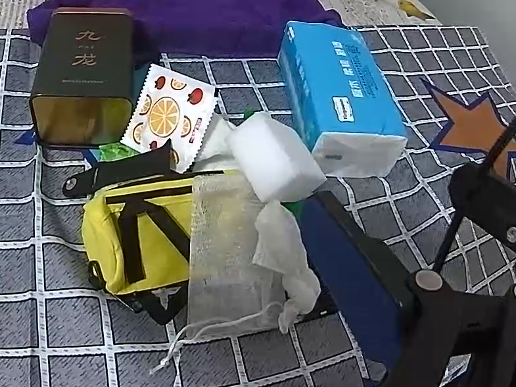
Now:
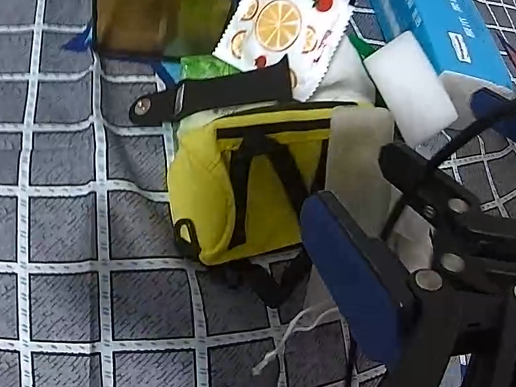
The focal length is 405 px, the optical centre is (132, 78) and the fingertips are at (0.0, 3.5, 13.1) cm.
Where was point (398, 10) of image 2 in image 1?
[296, 82]
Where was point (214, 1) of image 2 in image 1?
[122, 102]
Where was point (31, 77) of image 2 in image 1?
out of view
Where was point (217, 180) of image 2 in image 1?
[106, 232]
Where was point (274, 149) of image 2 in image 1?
[152, 209]
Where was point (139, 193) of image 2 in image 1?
[64, 245]
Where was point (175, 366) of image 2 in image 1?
[92, 367]
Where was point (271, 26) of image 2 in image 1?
[159, 118]
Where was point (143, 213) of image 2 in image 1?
[67, 258]
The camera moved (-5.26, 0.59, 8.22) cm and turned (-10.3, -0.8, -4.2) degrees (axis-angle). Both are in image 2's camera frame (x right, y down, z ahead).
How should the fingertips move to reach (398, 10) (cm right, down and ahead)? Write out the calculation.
In image 1: (296, 82)
Lens distortion: too large to triangulate
Depth by eye ≈ 26.9 cm
Right of the camera ≈ 21.2 cm
Down from the camera ≈ -5.4 cm
From the fingertips = (right, down, depth) − fingertips = (21.2, -5.4, 26.9) − (0.0, 3.5, 13.1) = (21.2, -8.9, 13.8) cm
Between the fingers? no
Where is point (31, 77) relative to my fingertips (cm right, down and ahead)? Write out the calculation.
In image 1: out of view, so can't triangulate
Depth by eye ≈ 24.5 cm
Right of the camera ≈ -6.3 cm
Down from the camera ≈ -0.1 cm
From the fingertips = (right, down, depth) − fingertips = (-6.3, -0.1, 24.5) − (0.0, 3.5, 13.1) = (-6.3, -3.6, 11.4) cm
Between the fingers? no
